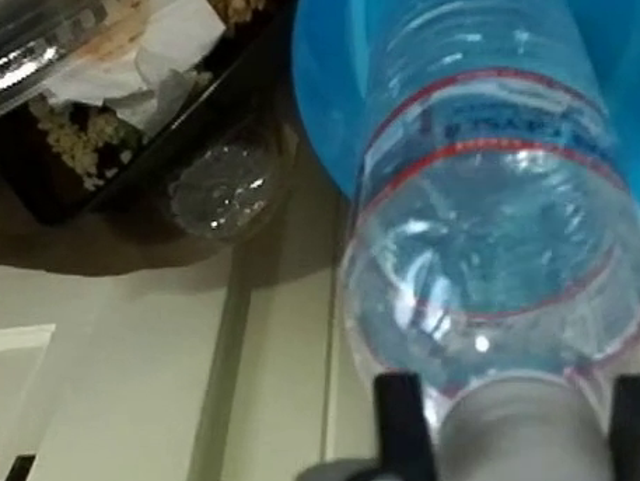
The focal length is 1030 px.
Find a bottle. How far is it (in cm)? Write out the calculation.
Location: (502, 289)
Endpoints: (341, 305), (638, 211)
Apparent size = √((638 − 341)² + (305 − 211)²) = 312 px
True size ≈ 5.8 cm
Distance = focal length × true size ÷ apparent size = 1030 × 5.8 ÷ 312 = 19.1 cm
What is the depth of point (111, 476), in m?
0.529
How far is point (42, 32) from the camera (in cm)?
55.5
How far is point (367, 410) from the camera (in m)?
0.560
